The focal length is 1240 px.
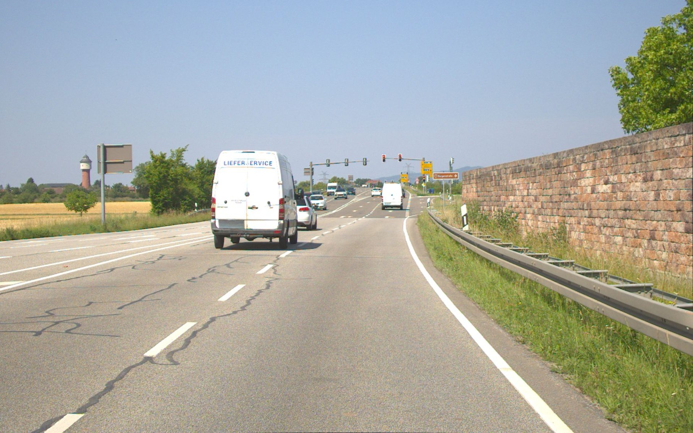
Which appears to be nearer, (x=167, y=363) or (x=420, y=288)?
(x=167, y=363)

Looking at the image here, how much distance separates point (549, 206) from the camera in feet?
97.1

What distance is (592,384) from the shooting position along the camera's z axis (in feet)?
32.7

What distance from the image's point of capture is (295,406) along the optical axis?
8.89 m

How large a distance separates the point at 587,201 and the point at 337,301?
9.19m

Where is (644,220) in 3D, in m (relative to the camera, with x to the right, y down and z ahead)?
(4.96, 0.14, 20.47)

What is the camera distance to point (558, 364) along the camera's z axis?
11425 millimetres

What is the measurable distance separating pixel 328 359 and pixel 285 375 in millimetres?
1196

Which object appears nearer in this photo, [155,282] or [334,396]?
[334,396]

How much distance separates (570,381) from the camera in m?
10.3

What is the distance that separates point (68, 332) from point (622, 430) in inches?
277

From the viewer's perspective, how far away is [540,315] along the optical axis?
13.5 m

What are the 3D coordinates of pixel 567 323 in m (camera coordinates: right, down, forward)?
(2.37, 1.18, 13.12)

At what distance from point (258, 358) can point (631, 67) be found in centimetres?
1409

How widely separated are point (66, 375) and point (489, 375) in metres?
3.55

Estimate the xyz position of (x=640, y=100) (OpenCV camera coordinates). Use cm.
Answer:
(556, -208, 2318)

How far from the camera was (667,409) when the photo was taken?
27.6 feet

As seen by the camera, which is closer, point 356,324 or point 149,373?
point 149,373

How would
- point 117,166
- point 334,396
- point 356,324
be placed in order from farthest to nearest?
point 117,166 → point 356,324 → point 334,396

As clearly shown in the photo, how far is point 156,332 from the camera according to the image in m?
13.6

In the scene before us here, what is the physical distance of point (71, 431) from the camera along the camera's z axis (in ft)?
25.9

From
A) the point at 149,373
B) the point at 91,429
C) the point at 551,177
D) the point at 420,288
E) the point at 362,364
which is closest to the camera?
the point at 91,429

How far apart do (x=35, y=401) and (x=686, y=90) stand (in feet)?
49.7
